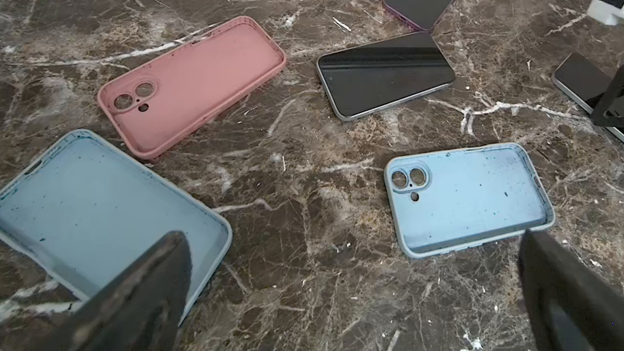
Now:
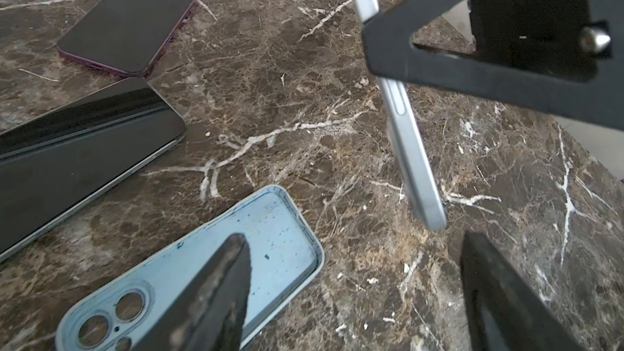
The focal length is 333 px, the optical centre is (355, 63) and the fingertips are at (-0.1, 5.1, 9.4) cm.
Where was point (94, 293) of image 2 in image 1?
[403, 157]
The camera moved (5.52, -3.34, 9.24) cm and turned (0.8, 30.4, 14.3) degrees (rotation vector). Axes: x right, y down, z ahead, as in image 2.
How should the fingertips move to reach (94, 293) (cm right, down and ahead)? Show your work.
Match in image 1: (403, 157)
Lens distortion: small
Without the rotation = (403, 157) rotated by (-0.8, -30.4, -14.3) degrees = (246, 174)
Shift in x = 246 - 94 = 152 px
Pixels from centre = 246 - 355 = -109 px
Depth = (focal length * move right - pixels from centre * move ahead) / shift = (333 * 5.52 - (-109) * 9.24) / 152 = (1838.16 - (-1007.16)) / 152 = 2845.32 / 152 = 18.7 cm
Right of the camera: about -14.7 cm
Down from the camera: about 12.1 cm
Offset = (right, down, depth) - fingertips = (-14.7, 12.1, 18.7) - (-0.1, 5.1, 9.4) = (-14.6, 7.0, 9.3) cm
Between the fingers? no
